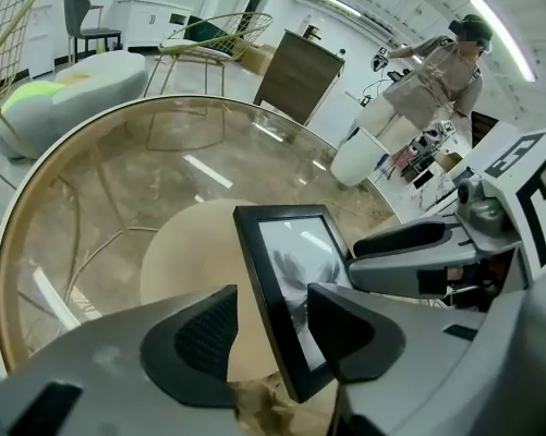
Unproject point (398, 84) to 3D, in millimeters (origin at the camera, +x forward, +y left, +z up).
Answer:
(719, -824, 847)

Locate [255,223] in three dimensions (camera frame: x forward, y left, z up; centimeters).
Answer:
(13.4, 1.4, -0.5)

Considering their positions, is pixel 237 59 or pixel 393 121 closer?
pixel 393 121

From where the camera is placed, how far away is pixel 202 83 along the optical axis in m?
1.254

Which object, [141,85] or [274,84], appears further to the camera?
[274,84]

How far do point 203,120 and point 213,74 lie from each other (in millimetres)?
2128

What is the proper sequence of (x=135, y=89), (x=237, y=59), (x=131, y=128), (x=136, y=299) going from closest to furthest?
(x=131, y=128)
(x=136, y=299)
(x=135, y=89)
(x=237, y=59)

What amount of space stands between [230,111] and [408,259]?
0.365 metres

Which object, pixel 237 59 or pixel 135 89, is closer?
pixel 135 89

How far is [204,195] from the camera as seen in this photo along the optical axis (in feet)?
1.288

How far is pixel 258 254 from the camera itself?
0.121 metres

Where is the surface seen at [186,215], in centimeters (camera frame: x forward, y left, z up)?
(36.3, 20.4, 0.5)

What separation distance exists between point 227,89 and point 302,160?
1662 mm

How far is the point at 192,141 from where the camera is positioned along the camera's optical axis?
28.4 centimetres

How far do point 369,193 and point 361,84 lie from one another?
209.57 inches

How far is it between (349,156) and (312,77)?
1.068 m

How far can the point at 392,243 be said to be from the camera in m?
0.146

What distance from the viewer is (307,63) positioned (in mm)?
823

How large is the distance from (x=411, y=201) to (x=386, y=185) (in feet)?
3.126

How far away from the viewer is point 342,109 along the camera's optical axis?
6.816 ft

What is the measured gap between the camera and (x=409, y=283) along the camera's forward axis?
0.089 m

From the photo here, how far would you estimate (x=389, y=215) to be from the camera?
1.116 feet

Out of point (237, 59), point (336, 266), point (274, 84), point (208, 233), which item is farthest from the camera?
point (237, 59)
